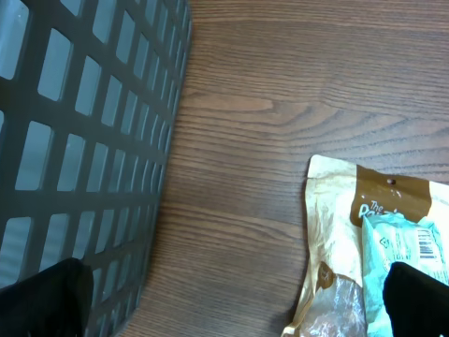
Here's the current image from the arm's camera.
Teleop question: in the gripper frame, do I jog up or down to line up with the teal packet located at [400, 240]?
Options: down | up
down
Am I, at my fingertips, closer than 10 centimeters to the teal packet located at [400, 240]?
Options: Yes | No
No
